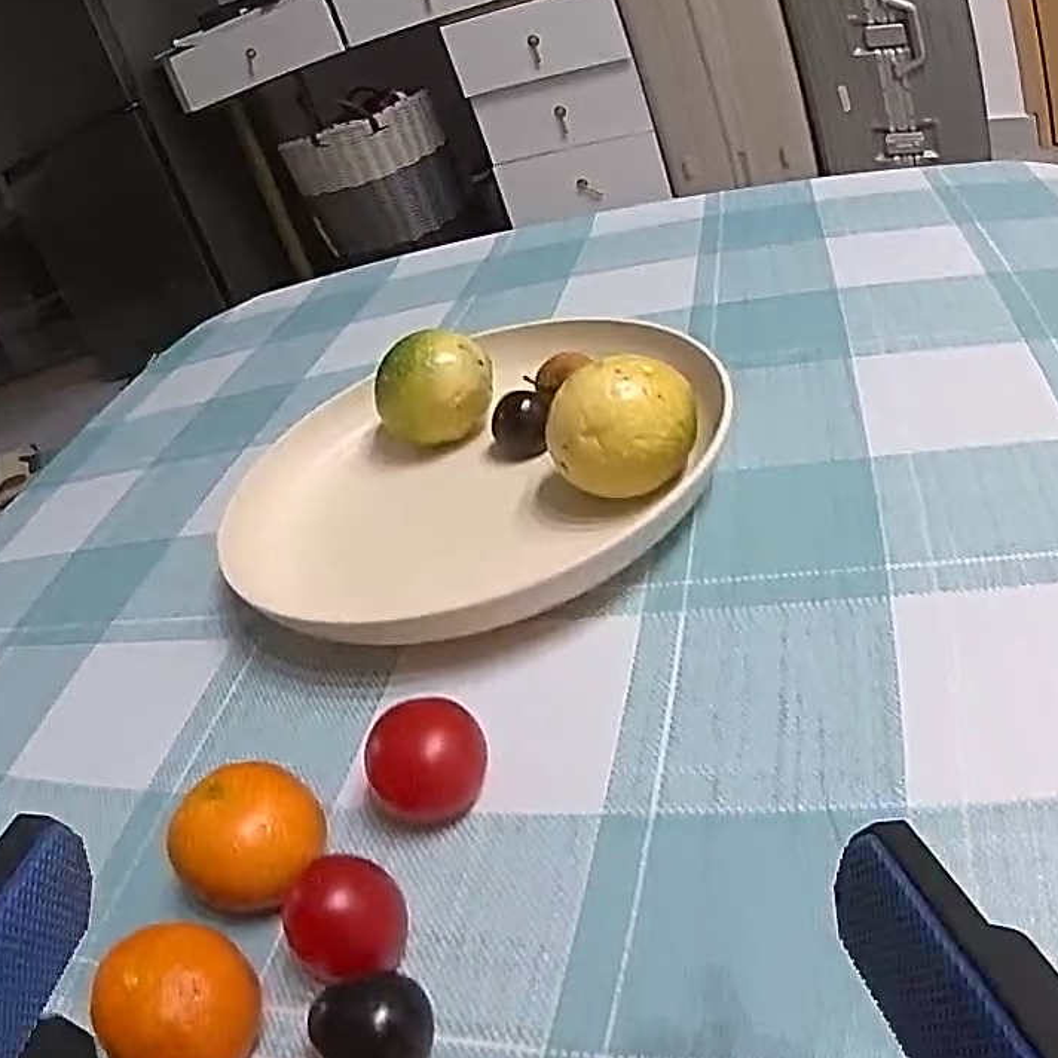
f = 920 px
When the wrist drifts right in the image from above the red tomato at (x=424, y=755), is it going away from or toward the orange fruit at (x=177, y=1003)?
away from
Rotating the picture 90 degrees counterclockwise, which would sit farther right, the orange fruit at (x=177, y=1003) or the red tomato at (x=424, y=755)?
the orange fruit
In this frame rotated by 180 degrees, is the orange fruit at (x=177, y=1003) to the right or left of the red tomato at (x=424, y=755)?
right
